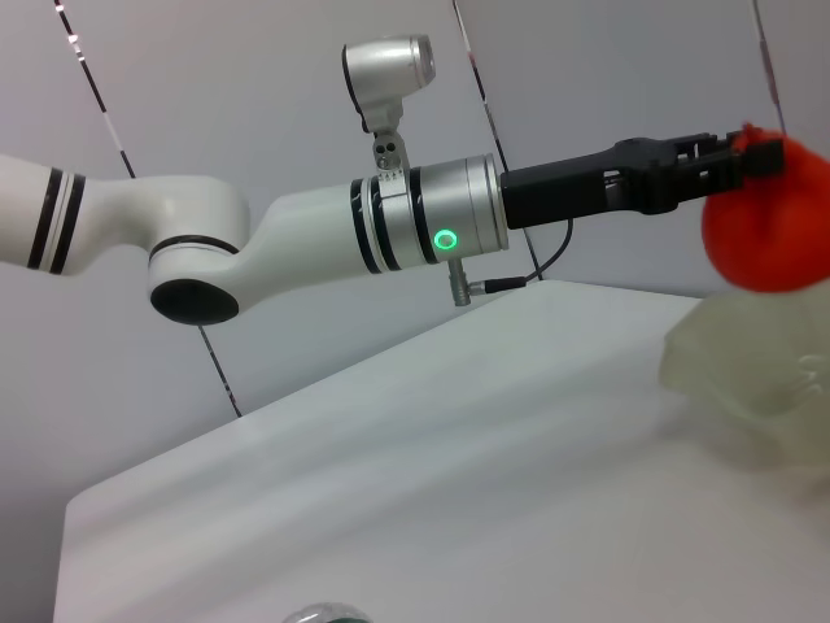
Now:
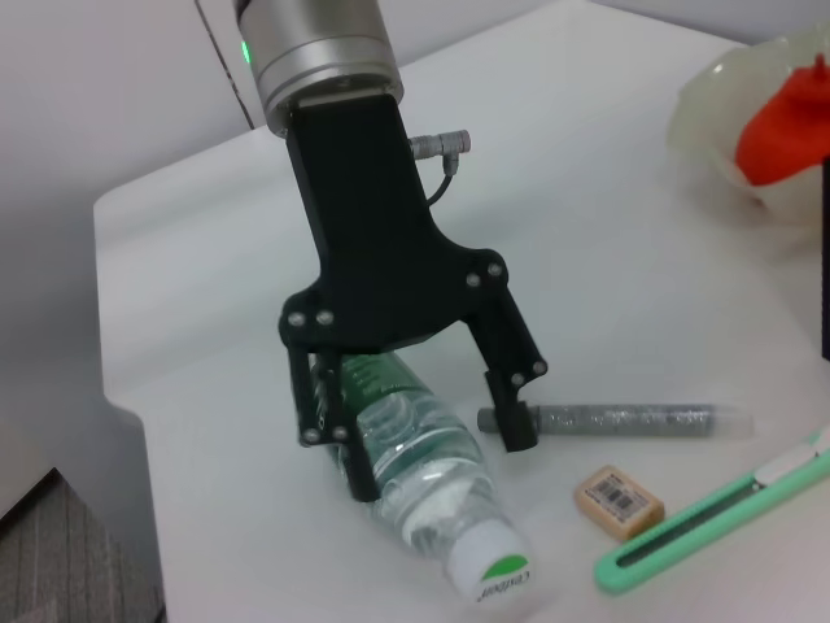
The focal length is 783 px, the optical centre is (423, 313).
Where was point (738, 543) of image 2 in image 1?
out of view
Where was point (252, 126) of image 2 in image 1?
[239, 414]
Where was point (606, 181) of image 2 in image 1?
[605, 432]
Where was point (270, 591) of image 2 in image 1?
out of view
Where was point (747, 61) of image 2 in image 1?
[728, 306]
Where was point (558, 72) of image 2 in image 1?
[541, 339]
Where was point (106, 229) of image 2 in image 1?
[76, 528]
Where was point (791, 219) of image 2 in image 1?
[812, 453]
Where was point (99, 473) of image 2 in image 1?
out of view
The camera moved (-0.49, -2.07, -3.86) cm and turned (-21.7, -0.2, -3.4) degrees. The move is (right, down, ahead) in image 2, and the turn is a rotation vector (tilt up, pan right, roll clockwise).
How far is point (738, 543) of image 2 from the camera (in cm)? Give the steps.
Same point in image 1: out of view, so can't triangulate
Estimated depth ≈ 32.0 cm
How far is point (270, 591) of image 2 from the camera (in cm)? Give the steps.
Same point in image 1: out of view, so can't triangulate
Estimated depth ≈ 36.7 cm
